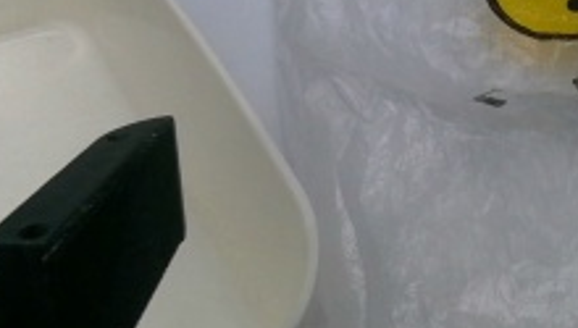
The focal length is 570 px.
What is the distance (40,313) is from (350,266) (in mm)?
168

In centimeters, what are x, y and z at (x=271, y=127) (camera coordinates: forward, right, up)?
(27.9, -0.8, 1.8)

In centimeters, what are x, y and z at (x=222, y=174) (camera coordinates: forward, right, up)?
(19.1, -2.1, -0.3)

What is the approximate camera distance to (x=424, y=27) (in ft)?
1.080

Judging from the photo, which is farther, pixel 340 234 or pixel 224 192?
pixel 340 234

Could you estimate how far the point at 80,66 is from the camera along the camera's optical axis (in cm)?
30.7

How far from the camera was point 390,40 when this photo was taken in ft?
1.058

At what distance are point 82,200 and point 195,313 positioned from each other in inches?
5.91

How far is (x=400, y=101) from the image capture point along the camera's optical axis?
0.950 ft

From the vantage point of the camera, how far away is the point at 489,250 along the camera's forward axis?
23.1cm

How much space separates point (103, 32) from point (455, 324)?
0.211 meters

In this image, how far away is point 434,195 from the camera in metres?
0.251

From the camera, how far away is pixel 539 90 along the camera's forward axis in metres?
0.294

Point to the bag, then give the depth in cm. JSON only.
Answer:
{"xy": [479, 190], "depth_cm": 25.2}

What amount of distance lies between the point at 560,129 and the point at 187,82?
7.45 inches

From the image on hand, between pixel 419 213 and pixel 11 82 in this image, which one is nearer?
pixel 419 213

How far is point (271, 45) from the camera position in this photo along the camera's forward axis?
32.0 cm

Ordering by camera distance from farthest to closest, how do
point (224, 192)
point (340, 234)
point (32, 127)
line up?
1. point (32, 127)
2. point (340, 234)
3. point (224, 192)
